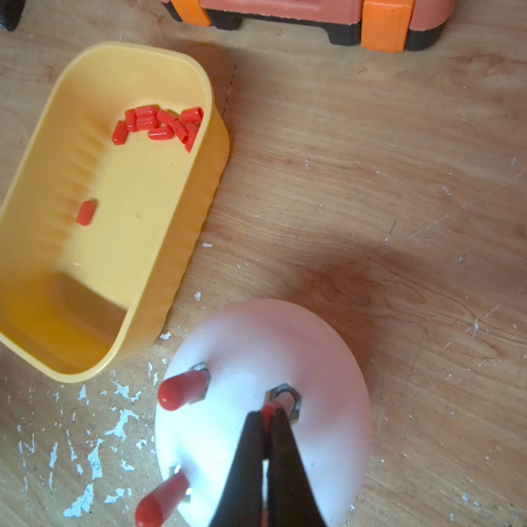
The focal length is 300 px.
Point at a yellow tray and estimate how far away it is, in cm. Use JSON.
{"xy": [76, 288], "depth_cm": 30.2}
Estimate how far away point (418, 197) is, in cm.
22.9
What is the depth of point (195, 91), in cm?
25.7
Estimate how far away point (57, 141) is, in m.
0.28
